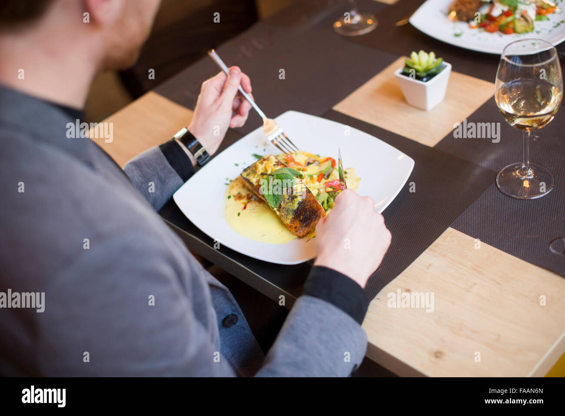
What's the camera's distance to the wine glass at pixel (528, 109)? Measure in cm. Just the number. 81.5
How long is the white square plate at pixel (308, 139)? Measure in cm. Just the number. 28.2
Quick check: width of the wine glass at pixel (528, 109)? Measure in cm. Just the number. 6.4
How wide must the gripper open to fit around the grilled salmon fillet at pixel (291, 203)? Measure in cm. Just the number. 4.6
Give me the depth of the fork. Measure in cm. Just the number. 99.5
